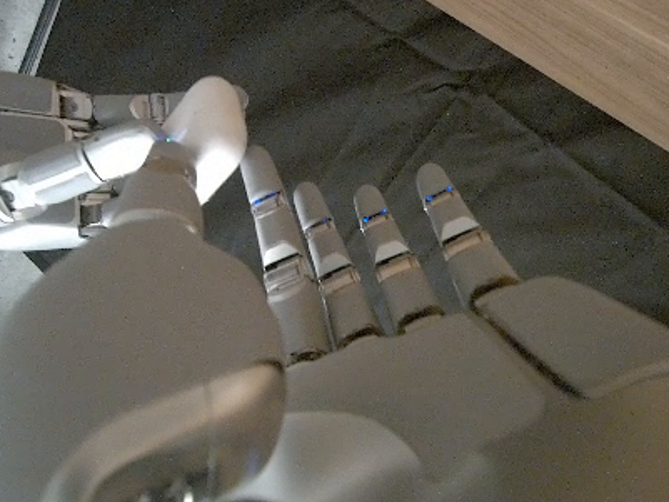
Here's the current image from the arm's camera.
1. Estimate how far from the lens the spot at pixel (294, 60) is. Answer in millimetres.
579 millimeters
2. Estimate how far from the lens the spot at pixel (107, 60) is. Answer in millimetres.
703 millimeters
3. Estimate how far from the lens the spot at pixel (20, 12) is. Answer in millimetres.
756 millimeters
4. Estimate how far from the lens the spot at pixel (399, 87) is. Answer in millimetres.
534 millimeters
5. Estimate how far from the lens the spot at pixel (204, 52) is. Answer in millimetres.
629 millimeters
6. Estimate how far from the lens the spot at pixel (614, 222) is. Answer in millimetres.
480 millimeters
